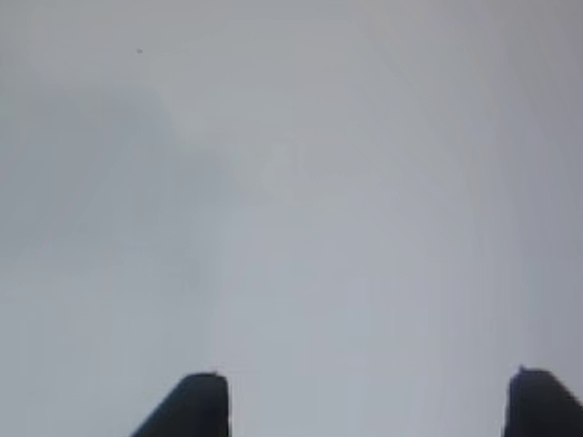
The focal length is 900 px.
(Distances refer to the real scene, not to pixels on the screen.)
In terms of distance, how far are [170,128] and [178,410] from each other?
0.944ft

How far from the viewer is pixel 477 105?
35.7 cm

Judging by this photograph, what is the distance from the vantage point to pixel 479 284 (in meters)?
0.35

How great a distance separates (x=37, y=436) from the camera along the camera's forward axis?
38.9cm

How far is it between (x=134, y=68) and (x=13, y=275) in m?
0.10

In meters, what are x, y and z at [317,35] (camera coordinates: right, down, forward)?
(0.011, -0.076, 0.373)

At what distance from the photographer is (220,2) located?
38.4cm

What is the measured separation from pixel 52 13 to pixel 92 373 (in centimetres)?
15.7

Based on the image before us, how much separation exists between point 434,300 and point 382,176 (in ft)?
0.18

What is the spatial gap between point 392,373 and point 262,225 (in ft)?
0.26

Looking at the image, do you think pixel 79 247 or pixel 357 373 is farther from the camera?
pixel 79 247

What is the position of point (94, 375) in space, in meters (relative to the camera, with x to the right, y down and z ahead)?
(-0.082, 0.066, 0.385)

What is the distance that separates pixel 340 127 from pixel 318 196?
30 millimetres

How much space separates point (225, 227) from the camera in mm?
377

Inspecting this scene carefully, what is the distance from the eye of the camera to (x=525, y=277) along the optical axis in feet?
1.14

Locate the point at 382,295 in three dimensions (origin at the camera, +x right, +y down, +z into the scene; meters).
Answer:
(0.037, 0.031, 0.360)

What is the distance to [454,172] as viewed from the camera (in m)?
0.36

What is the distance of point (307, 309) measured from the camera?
1.203 ft

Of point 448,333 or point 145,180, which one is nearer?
point 448,333

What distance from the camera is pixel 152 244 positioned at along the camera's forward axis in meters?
0.38

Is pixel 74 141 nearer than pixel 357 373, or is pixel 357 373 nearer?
pixel 357 373
